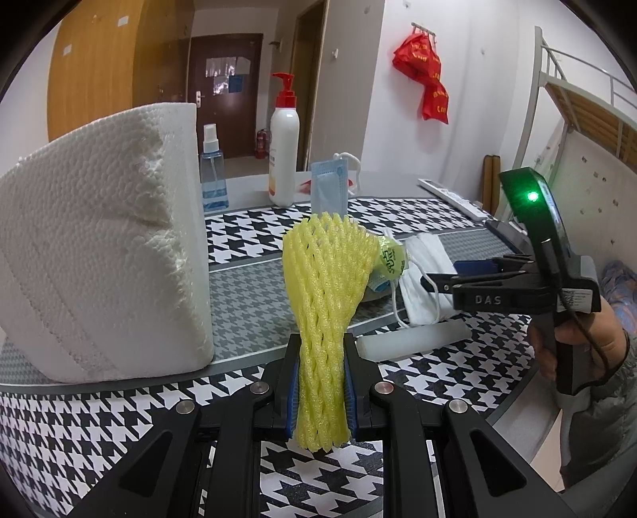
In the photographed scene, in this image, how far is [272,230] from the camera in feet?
0.980

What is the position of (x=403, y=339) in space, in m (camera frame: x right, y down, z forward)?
(0.065, 0.048, 0.179)

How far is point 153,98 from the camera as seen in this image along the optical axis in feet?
4.963

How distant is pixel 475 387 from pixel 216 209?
383mm

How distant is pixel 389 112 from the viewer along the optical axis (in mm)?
1165

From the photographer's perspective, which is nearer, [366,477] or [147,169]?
[147,169]

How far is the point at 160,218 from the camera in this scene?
0.083 metres

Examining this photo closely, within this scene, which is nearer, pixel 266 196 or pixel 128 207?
pixel 128 207

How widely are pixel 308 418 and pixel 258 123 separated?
3919 millimetres

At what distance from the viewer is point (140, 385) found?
130mm

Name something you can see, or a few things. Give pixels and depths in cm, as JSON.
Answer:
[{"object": "desk", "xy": [254, 294], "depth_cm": 21.4}]

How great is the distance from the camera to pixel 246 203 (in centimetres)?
35.5

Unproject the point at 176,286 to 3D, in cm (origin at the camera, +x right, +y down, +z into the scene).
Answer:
(-6.8, 0.4, 10.2)

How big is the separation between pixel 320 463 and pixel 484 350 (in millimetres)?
174

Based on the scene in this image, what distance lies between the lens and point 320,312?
100mm

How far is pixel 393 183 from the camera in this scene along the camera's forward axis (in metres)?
0.513

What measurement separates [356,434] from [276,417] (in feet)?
0.082

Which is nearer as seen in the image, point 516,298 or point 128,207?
point 128,207
